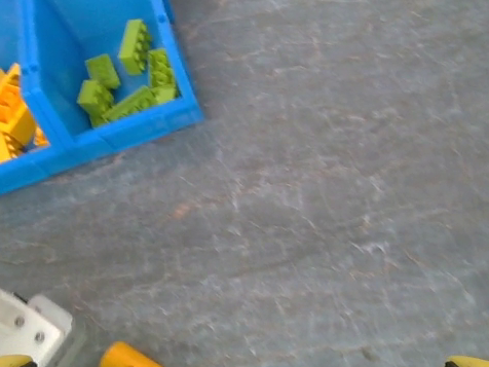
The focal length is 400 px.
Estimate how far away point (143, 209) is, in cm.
45.4
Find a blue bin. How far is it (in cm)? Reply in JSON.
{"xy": [73, 20], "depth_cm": 53.9}
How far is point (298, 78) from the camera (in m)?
0.480
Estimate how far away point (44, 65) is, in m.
0.424
